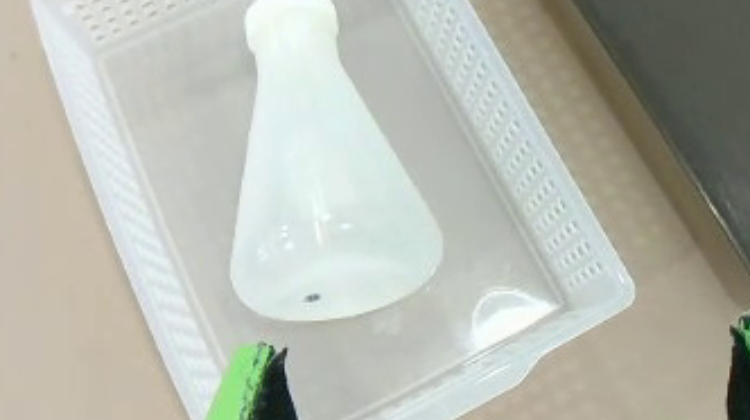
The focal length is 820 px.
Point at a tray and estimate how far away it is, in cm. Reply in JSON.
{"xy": [141, 28], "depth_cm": 46.5}
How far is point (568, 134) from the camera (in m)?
0.49
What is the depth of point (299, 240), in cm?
35.2
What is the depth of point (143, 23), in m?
0.46
